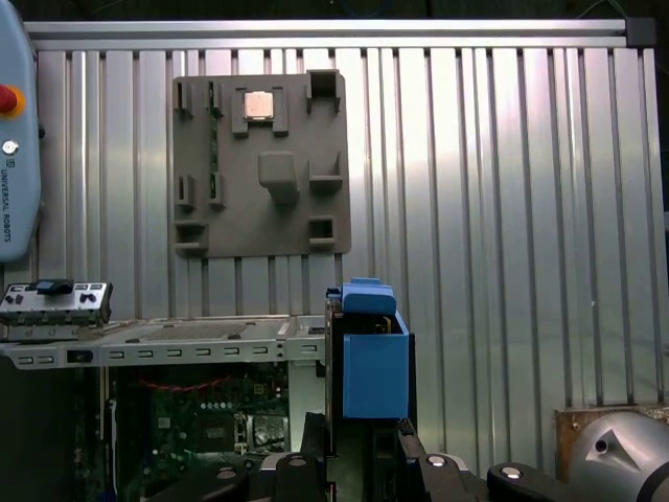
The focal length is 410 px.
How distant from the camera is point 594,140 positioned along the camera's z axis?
51.7cm

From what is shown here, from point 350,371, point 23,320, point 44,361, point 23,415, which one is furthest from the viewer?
point 23,415

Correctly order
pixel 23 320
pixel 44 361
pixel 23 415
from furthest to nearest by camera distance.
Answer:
pixel 23 415
pixel 23 320
pixel 44 361

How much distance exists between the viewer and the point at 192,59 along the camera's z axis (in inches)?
19.58

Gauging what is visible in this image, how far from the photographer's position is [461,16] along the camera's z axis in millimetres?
1368

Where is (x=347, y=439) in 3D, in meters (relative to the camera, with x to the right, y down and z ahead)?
(0.004, 0.058, 0.129)

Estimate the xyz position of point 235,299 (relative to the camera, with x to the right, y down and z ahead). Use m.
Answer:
(-0.116, 0.052, 0.486)

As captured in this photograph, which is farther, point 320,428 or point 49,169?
point 49,169

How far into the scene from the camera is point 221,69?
1.632 feet

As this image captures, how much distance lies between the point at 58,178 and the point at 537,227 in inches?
22.91

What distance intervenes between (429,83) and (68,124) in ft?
1.44

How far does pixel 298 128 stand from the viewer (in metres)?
0.49

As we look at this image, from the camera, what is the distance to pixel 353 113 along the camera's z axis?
0.51 metres

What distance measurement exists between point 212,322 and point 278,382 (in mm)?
104

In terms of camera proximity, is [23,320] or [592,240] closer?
[23,320]

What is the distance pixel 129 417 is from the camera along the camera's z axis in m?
0.42

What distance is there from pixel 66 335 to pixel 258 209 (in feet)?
0.75

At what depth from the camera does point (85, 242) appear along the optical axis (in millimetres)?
483

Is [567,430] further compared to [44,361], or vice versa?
[567,430]

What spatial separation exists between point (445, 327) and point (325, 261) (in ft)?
0.54

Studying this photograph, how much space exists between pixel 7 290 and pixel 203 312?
187mm

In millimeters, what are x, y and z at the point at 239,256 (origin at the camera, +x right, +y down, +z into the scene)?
(-111, 1, 484)

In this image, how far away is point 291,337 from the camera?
0.33 meters
